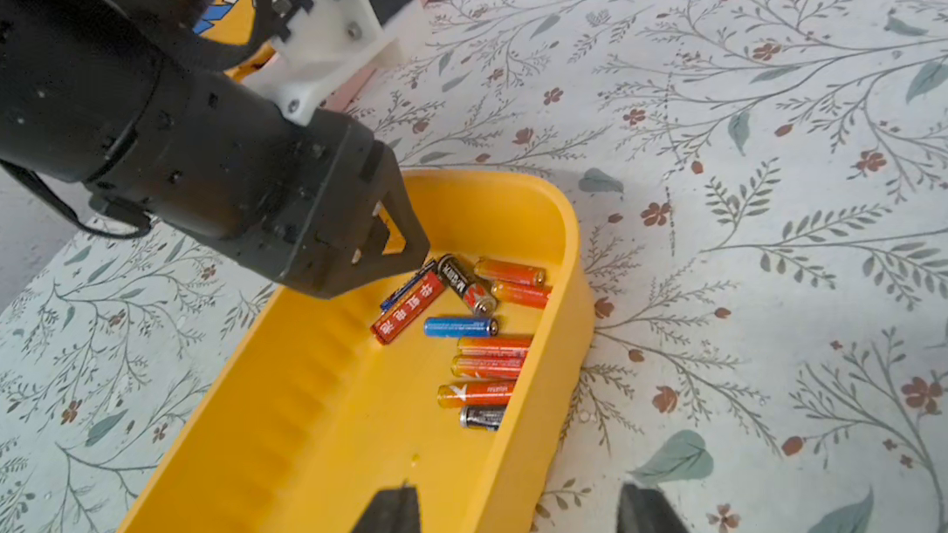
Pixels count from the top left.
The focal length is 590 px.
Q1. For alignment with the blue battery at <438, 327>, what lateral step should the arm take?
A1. Roughly 45mm left for the blue battery at <438, 327>.

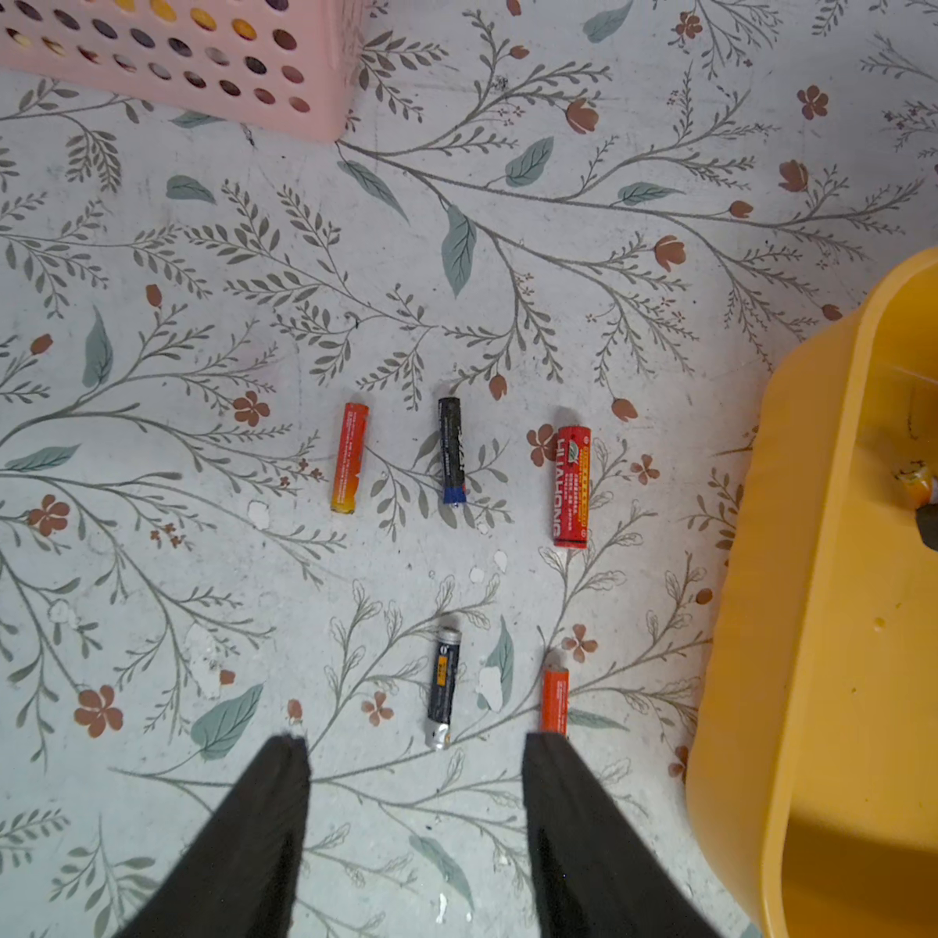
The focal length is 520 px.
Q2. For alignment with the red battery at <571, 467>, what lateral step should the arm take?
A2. Roughly 59mm right for the red battery at <571, 467>.

